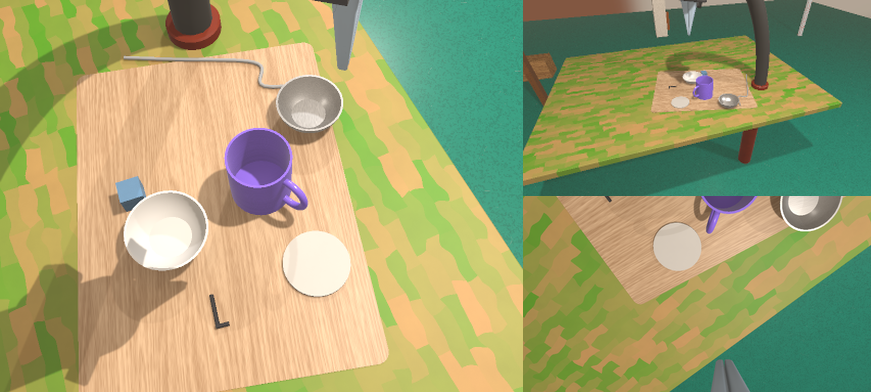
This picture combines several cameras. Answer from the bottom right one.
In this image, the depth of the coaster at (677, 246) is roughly 42 cm.
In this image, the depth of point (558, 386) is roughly 56 cm.
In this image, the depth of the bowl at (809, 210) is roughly 39 cm.
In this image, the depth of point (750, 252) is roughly 42 cm.
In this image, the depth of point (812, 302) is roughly 117 cm.
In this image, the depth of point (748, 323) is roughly 49 cm.
